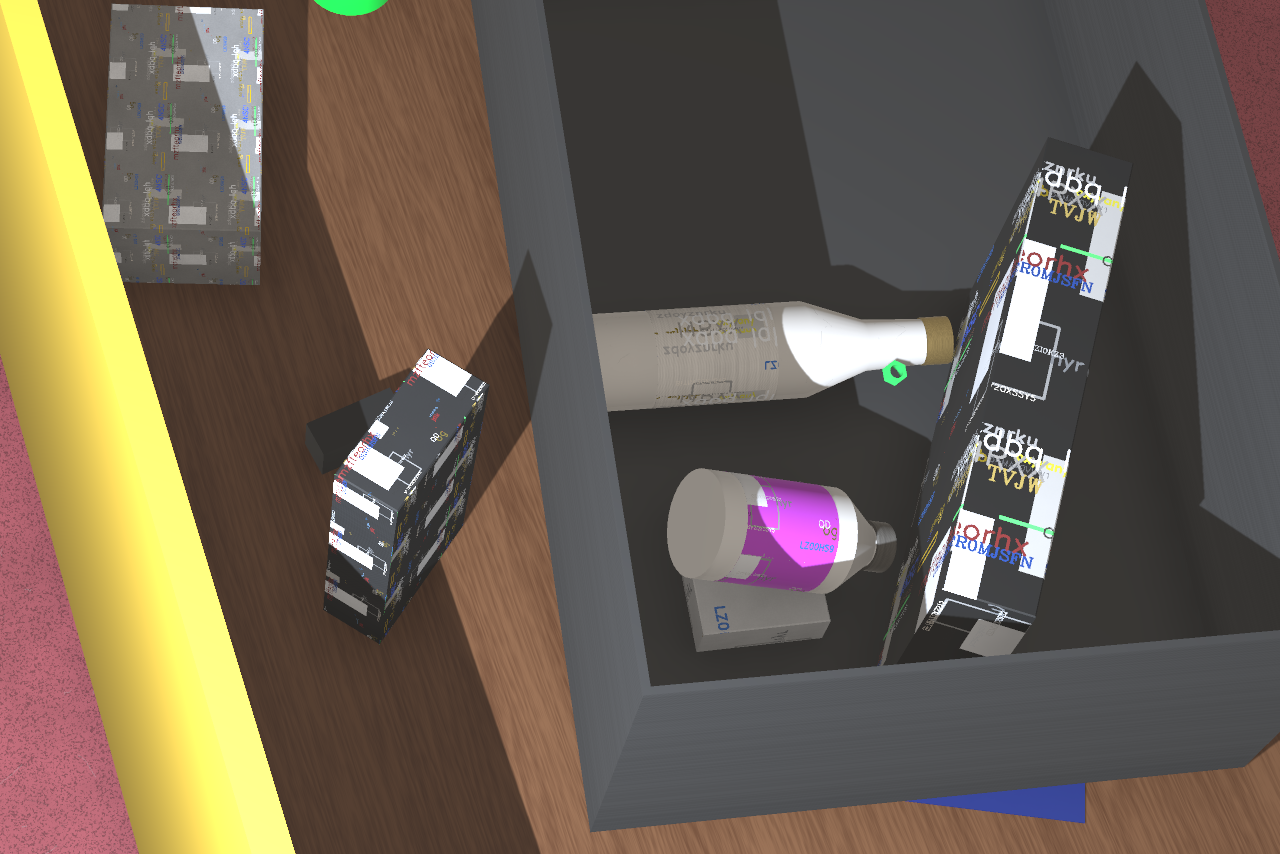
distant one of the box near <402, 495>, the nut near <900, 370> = nut
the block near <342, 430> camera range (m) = 1.59
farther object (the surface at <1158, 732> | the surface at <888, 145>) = surface at <888, 145>
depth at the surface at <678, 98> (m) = 1.76
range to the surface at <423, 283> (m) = 1.67
